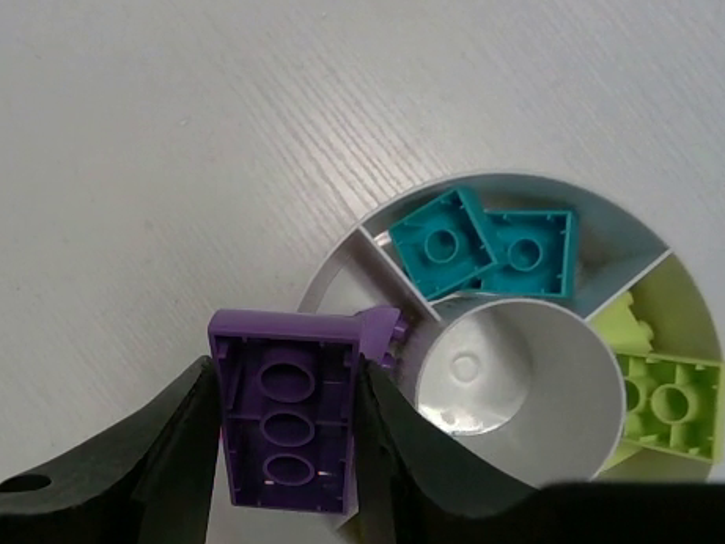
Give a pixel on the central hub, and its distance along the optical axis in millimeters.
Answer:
(511, 374), 278 millimeters

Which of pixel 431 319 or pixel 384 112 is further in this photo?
pixel 384 112

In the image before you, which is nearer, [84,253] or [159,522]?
[159,522]

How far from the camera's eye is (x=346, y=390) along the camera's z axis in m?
0.140

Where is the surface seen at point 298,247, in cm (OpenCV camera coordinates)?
(-3.2, -1.2, 30.3)

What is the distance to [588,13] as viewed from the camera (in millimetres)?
311

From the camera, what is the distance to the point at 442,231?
22.6 centimetres

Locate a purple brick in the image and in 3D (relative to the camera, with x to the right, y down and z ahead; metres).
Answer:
(280, 409), at (-0.019, 0.032, 0.139)

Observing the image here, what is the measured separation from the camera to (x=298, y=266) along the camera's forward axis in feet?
0.994

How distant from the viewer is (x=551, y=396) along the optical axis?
0.222 meters

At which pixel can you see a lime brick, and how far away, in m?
(669, 403), 0.211 m

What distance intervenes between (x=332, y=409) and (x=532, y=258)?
119 millimetres

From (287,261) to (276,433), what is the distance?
0.538ft

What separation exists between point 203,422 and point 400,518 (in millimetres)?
55

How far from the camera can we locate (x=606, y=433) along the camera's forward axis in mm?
185

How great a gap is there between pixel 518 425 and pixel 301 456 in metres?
0.138

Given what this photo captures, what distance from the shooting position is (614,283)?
0.215 metres

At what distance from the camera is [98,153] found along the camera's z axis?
305mm

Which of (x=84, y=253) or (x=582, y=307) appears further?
(x=84, y=253)

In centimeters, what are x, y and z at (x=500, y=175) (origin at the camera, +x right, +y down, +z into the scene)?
(4.5, -3.2, 21.0)
